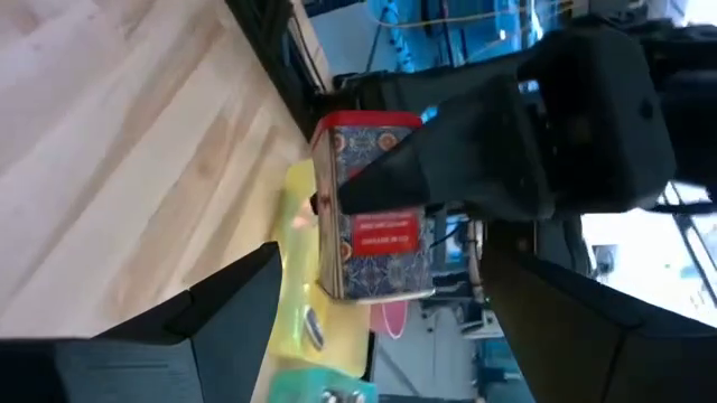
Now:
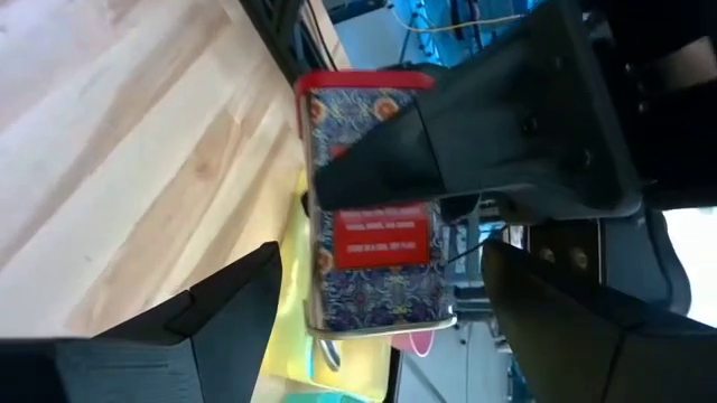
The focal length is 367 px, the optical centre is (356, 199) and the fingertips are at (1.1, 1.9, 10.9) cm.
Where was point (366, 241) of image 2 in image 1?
[374, 236]
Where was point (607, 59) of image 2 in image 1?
[535, 119]
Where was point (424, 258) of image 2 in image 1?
[413, 247]
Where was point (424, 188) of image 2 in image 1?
[415, 199]
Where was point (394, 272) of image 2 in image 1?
[394, 258]
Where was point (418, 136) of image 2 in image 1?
[412, 163]
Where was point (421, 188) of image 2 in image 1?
[414, 199]
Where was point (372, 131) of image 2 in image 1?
[379, 158]
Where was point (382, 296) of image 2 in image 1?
[385, 274]
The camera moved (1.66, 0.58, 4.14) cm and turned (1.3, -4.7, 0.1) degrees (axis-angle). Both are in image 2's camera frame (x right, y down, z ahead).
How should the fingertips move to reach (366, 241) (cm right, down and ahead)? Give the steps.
Same point in image 1: (374, 236)
Lens distortion: small
Without the rotation = (374, 236) rotated by (-1.3, 4.7, -0.1) degrees = (405, 245)
Parallax in x = 405 − 366 = 39 px
Pixels from centre = 405 − 356 = 49 px
Depth = (focal length × move right − pixels from centre × move ahead) / parallax = (367 × 1.66 − 49 × 4.14) / 39 = (609.22 − 202.86) / 39 = 406.36 / 39 = 10.4 cm
Right of the camera = (x − centre x) × depth / focal length = (366 − 356) × 10.4 / 367 = 0.3 cm
Down from the camera = (y − centre y) × depth / focal length = (241 − 199) × 10.4 / 367 = 1.2 cm
Offset = (right, down, depth) − fingertips = (0.3, 1.2, 10.4) − (1.1, 1.9, 10.9) = (-0.8, -0.7, -0.5) cm
Is that point where the fingertips would close? yes
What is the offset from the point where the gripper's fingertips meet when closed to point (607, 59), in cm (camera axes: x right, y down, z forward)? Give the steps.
Same point in image 1: (535, 119)
Lens distortion: small
Without the rotation = (535, 119) rotated by (-1.3, 4.7, -0.1) degrees = (573, 124)
Parallax in y = 124 − 59 = 65 px
Pixels from centre = 124 − 199 = -75 px
Depth = (focal length × move down − pixels from centre × move ahead) / parallax = (367 × 0.58 − (-75) × 4.14) / 65 = (212.86 − (-310.5)) / 65 = 523.36 / 65 = 8.1 cm
Right of the camera = (x − centre x) × depth / focal length = (607 − 356) × 8.1 / 367 = 5.5 cm
Down from the camera = (y − centre y) × depth / focal length = (59 − 199) × 8.1 / 367 = -3.1 cm
Offset = (right, down, depth) − fingertips = (5.5, -3.1, 8.1) − (1.1, 1.9, 10.9) = (4.4, -5.0, -2.8) cm
Is that point where the fingertips would close? no
